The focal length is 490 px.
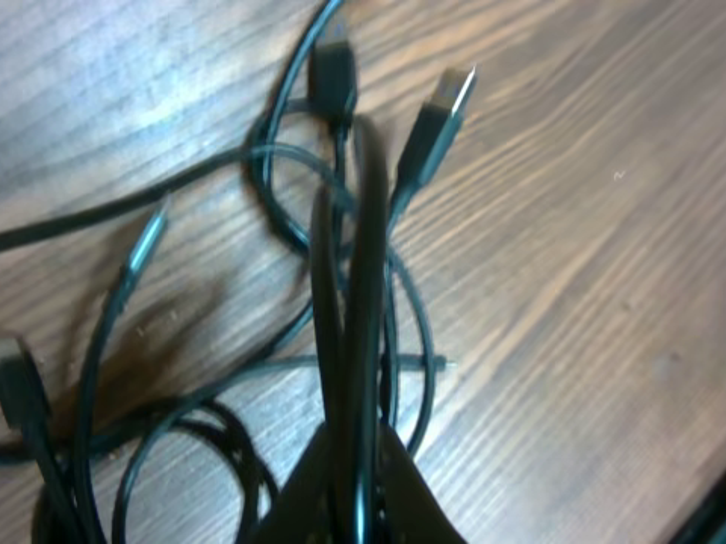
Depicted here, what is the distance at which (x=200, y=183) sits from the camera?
0.18m

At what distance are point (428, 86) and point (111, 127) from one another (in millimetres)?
126

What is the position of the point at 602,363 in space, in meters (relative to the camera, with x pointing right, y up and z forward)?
(0.133, -0.051, 0.271)

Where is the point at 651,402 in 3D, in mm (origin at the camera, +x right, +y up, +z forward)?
(171, -78, 290)

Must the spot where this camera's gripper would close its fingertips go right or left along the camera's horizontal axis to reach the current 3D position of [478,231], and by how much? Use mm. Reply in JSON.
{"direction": "right", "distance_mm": 55}

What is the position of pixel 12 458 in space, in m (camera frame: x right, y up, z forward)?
(-0.119, -0.063, 0.166)

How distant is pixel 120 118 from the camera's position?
0.552 feet

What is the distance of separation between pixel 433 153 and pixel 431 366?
0.10 metres

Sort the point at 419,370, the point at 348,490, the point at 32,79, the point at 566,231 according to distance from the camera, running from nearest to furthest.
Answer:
the point at 348,490 < the point at 32,79 < the point at 419,370 < the point at 566,231

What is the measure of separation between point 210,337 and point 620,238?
21.7 centimetres

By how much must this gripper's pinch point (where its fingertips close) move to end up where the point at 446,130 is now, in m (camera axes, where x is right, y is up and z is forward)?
(0.030, 0.082, 0.073)

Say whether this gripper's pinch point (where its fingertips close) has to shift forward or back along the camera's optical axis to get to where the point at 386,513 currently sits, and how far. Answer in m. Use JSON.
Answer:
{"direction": "back", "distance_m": 0.034}

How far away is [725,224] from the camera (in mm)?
298

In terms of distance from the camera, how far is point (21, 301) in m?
0.16

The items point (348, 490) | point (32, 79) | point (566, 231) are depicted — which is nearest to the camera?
point (348, 490)

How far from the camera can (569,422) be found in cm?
26.6

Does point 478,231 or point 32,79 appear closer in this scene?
point 32,79

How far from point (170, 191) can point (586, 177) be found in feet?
0.65

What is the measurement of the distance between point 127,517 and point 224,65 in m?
0.17

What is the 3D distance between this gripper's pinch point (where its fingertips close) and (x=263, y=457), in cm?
12.2

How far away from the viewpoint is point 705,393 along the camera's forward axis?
0.31 meters

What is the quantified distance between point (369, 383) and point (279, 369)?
0.429 feet

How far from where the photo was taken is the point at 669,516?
0.31 m

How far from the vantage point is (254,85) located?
18.4cm

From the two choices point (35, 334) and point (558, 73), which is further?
point (558, 73)

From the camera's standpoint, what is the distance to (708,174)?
0.29 meters

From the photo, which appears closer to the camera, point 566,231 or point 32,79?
point 32,79
